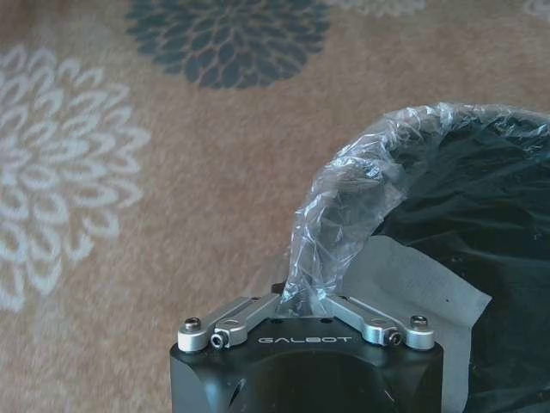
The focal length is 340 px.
Tell me how far into the scene the point at (x=215, y=106) sits, measured from the camera. Use cm.
Answer: Looking through the camera, the point at (x=215, y=106) is about 54.0 centimetres away.
Depth check: which is nearer the camera, the point at (x=66, y=330) or the point at (x=276, y=131)?
Answer: Comparing how far the point at (x=66, y=330) and the point at (x=276, y=131) are from the camera, the nearer is the point at (x=66, y=330).
Along the viewing direction, how far away is the point at (x=246, y=52)? Use cm.
Answer: In this image, the depth of the point at (x=246, y=52) is roughly 59.1 centimetres.
